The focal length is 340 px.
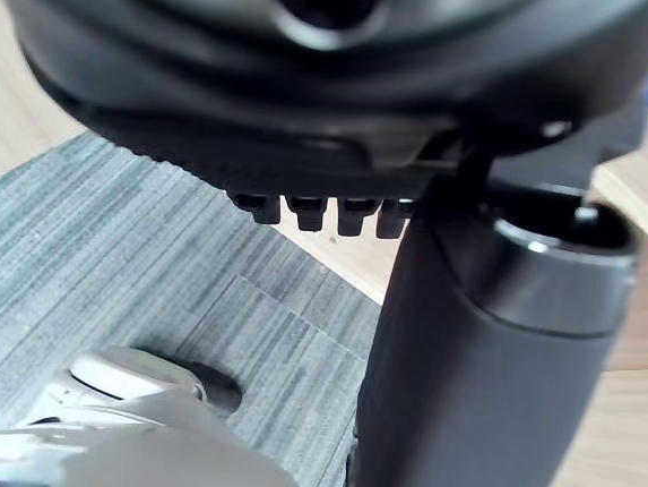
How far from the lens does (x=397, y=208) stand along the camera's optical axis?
0.101 meters

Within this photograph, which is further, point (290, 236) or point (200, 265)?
point (290, 236)

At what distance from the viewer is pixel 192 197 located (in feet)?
2.133

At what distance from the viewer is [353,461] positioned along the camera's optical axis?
7.7 centimetres

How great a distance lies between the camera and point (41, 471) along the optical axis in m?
0.149

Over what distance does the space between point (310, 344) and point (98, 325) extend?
1.145 ft

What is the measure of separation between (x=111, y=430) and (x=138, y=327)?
0.394 m

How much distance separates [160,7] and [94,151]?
2.327ft

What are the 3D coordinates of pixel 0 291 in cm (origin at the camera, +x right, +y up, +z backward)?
(-48.8, -7.3, -51.6)

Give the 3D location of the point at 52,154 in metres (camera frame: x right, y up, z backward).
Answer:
(-0.462, 0.150, -0.601)

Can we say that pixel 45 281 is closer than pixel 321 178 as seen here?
No

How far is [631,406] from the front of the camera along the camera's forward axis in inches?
16.10

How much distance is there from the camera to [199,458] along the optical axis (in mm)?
173

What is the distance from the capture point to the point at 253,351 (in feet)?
1.953

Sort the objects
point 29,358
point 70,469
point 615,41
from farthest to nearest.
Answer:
point 29,358 > point 70,469 > point 615,41

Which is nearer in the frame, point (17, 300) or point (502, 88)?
point (502, 88)

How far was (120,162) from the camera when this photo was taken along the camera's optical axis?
24.87 inches

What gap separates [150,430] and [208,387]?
1.175ft

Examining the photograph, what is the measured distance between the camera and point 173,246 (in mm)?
612

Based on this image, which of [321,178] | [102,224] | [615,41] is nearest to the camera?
[615,41]

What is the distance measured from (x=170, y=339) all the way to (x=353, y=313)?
1.106 feet

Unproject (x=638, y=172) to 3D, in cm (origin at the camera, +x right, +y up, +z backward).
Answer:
(27.8, 6.3, -29.3)

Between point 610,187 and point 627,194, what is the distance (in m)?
0.019
